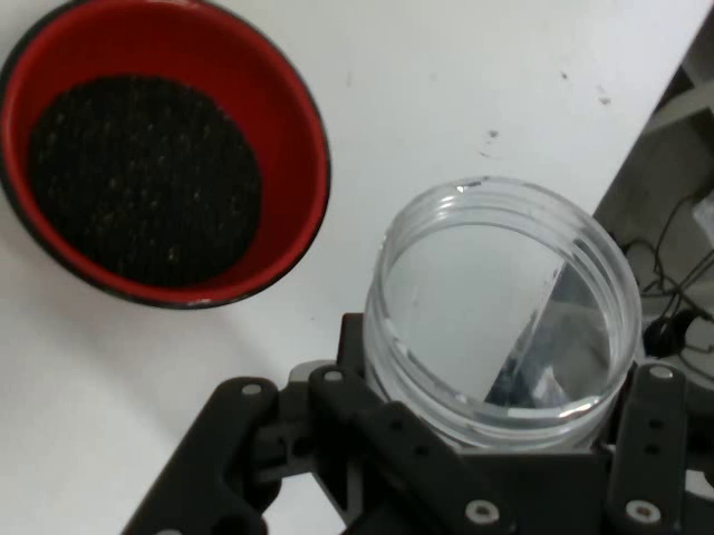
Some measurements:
Prompt: For point (x=30, y=96) and point (x=638, y=49), whose distance to the camera is larger? Reply in plain English.
Response: My answer is point (x=638, y=49).

Prompt: Based on this photo, what's the distance between point (x=61, y=495) and point (x=7, y=348)? In inches, please. Reply in plain English.
Response: Straight line: 3 inches.

Prompt: What's the depth of point (x=64, y=138) in this frame? In inches, please. Reply in plain English.
Response: Roughly 12 inches.

Prompt: How far do you reckon point (x=638, y=49) is from point (x=64, y=138)? In inches, please. Reply in plain English.
Response: That's roughly 19 inches.

Prompt: camera to point (x=61, y=495) distance pls
In inches, please. Reply in plain English.
Response: Roughly 12 inches from the viewpoint.

Prompt: For this image, determine the depth of point (x=659, y=137). In inches, please. Reply in plain English.
Response: Looks like 56 inches.

